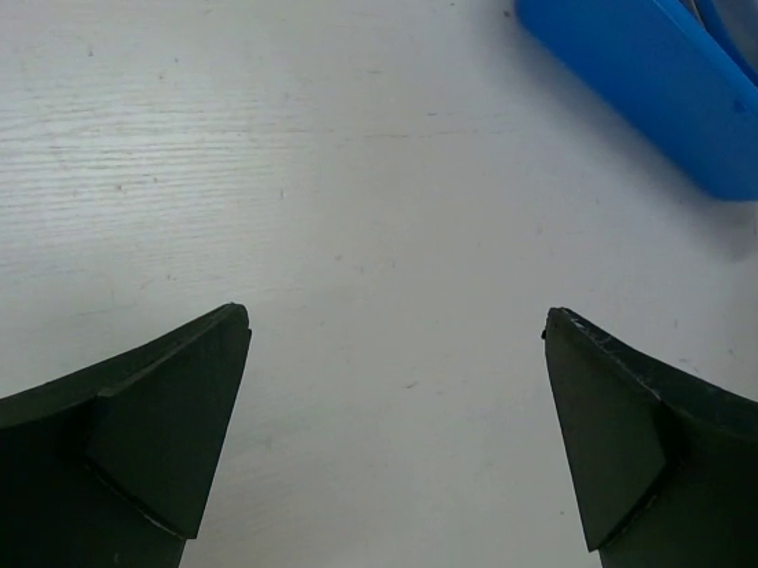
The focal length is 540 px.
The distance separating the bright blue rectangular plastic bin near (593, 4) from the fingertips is 343 millimetres.
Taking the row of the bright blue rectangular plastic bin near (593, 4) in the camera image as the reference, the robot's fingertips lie below it.
